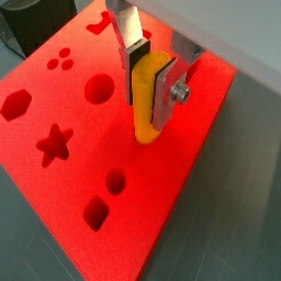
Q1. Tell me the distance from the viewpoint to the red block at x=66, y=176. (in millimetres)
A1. 154 mm

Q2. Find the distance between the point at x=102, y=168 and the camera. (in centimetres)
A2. 15.6 cm

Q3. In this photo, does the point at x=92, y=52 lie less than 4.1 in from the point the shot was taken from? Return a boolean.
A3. false

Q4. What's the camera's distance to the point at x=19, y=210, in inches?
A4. 7.7 in

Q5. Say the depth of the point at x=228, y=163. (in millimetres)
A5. 203 mm

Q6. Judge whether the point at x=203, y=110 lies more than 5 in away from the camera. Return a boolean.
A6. true

